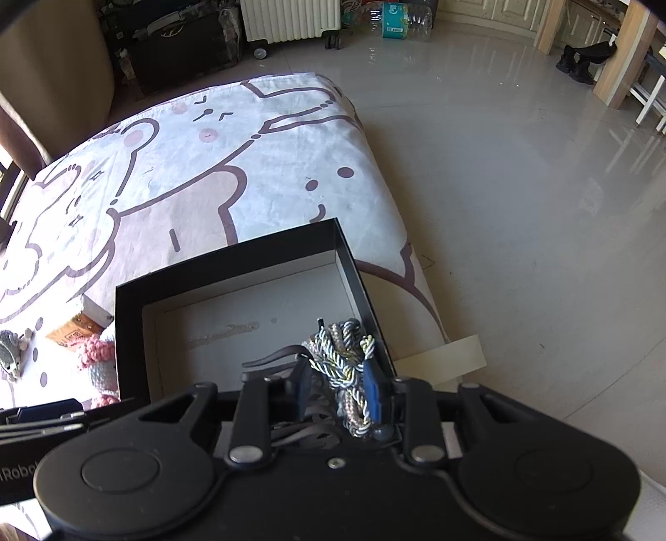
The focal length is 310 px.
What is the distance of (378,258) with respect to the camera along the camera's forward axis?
307 millimetres

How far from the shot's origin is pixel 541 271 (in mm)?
490

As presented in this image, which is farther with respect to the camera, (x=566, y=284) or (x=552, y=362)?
(x=566, y=284)

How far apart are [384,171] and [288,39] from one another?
2.519 feet

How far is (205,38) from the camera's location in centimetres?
71.1

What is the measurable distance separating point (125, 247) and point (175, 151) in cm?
17.3

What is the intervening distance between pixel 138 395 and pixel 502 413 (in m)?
0.247

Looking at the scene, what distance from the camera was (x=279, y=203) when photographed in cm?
33.2

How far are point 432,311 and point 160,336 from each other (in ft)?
0.879

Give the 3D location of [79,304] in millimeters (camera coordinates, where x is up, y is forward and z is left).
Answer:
(-15, 226, 256)

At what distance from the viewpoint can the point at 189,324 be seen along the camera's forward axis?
0.883 ft

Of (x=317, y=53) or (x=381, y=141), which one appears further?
(x=317, y=53)

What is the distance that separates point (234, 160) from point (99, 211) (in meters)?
0.222

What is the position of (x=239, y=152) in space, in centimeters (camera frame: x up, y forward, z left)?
(18.6, 37.6, 13.5)

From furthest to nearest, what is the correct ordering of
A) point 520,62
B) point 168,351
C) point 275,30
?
point 520,62 → point 275,30 → point 168,351

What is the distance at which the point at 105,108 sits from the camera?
73.9 cm

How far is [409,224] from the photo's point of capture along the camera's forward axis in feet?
1.743

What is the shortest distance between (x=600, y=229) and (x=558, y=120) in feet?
1.609

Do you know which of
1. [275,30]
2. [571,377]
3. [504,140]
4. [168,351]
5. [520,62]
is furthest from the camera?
[520,62]

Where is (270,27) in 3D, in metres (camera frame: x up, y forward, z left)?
(0.927, 0.786, 0.244)

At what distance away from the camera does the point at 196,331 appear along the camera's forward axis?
0.267 m

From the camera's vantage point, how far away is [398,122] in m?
0.672

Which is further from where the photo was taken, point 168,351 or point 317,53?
point 317,53
